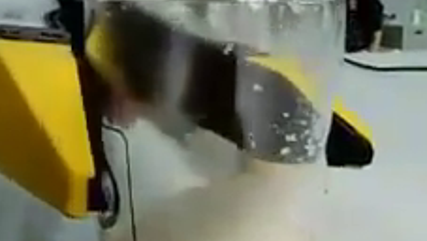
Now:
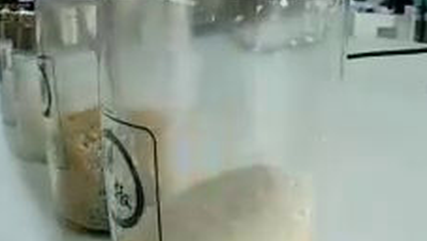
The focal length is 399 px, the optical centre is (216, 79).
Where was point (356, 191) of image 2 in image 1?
out of view
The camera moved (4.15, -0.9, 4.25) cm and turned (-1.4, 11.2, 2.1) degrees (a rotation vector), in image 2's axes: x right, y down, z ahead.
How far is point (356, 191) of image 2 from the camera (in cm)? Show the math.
Match in image 1: out of view, so can't triangulate
Estimated depth ~ 19.5 cm
